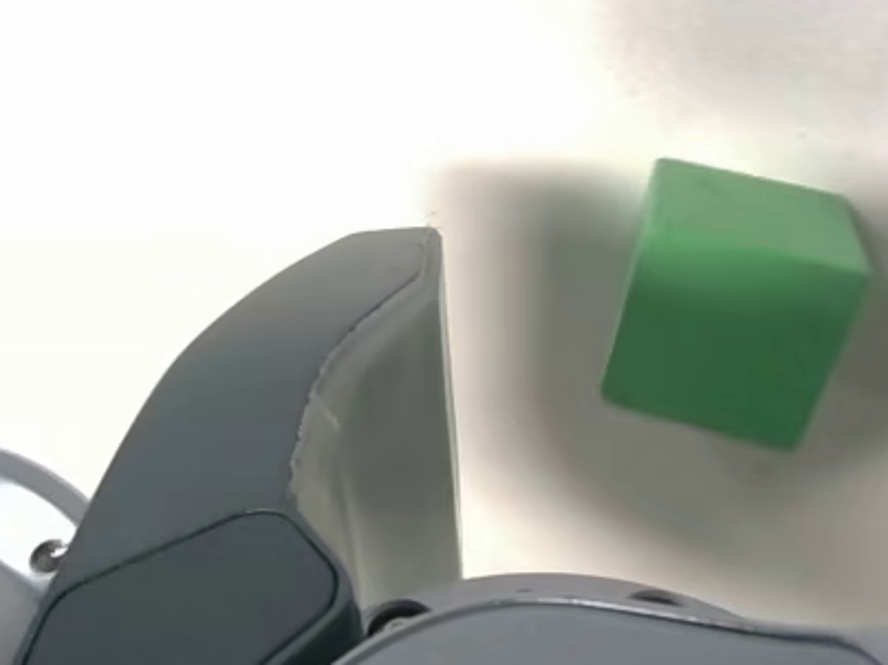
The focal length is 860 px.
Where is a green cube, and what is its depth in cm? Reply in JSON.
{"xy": [752, 271], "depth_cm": 15.2}
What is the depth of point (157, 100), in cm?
21.5
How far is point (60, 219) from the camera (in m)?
0.24
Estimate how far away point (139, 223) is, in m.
0.23
